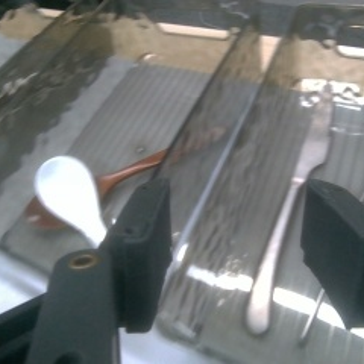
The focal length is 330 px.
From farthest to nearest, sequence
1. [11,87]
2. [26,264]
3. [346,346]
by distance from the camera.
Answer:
[11,87], [26,264], [346,346]

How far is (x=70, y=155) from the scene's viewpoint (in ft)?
1.078

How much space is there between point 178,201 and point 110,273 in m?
0.169

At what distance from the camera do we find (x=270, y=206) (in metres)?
0.251

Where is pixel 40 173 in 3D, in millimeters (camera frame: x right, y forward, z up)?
(-116, 281, 7)

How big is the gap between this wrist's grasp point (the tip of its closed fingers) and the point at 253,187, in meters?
0.156

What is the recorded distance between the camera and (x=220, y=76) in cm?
24.0

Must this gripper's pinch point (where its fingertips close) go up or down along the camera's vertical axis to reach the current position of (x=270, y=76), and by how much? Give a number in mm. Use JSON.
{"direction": "up", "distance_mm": 84}

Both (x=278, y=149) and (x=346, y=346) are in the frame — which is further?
(x=278, y=149)

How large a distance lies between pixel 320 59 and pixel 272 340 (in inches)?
9.26

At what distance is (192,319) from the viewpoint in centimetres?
19.1

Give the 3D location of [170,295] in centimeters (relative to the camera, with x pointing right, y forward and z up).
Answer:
(-0.5, 16.2, -5.5)

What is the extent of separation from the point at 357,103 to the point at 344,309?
0.259 m

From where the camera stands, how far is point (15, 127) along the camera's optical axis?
283 mm

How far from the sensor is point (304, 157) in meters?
0.265

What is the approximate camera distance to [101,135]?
0.334m

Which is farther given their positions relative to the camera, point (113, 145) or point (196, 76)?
point (196, 76)

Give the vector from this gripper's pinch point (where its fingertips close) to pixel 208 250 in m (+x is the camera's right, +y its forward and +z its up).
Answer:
(-0.001, 0.087, -0.035)

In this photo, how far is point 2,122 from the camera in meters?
0.273

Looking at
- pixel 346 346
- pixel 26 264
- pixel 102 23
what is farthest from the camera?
pixel 102 23

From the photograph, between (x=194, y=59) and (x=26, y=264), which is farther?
(x=194, y=59)

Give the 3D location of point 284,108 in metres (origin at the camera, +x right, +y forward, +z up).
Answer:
(0.093, 0.294, 0.067)

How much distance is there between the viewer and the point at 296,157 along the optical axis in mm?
267

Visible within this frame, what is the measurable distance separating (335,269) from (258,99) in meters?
0.165

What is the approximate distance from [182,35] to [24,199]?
0.221 m

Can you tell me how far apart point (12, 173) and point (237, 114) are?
0.667ft

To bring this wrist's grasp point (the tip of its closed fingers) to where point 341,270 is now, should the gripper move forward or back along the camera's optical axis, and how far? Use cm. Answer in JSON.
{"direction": "back", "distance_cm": 3.8}
